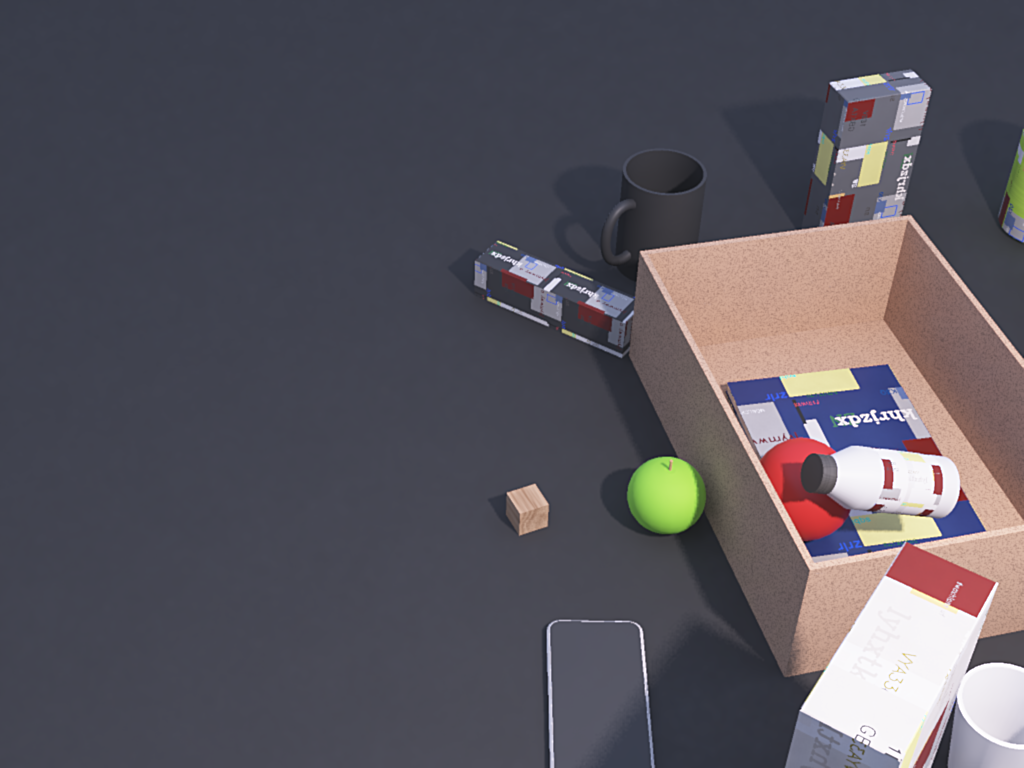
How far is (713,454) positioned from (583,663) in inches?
8.12

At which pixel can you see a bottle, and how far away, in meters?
(884, 481), 1.110 meters

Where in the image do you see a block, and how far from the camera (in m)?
(527,509), 1.203 m

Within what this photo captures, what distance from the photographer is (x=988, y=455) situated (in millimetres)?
1279

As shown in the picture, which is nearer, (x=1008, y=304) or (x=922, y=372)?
(x=922, y=372)

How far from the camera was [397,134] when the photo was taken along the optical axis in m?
1.665

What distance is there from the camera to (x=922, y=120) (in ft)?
4.727

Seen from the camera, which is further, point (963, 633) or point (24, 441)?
point (24, 441)

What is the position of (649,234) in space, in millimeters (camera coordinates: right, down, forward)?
(132, -143, 1431)

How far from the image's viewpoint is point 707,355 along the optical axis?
1388 millimetres

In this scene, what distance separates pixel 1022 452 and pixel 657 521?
31.0 centimetres

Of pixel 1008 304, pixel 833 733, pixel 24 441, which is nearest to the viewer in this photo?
pixel 833 733

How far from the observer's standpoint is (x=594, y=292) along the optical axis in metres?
1.390

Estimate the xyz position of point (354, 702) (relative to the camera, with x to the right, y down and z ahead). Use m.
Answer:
(-0.115, 0.232, 1.088)

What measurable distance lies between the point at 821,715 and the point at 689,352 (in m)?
0.450

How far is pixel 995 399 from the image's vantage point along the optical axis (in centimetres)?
125.5

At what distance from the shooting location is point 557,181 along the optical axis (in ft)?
5.261

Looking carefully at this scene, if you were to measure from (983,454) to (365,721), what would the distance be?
1.914ft

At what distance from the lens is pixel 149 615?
1.143 meters
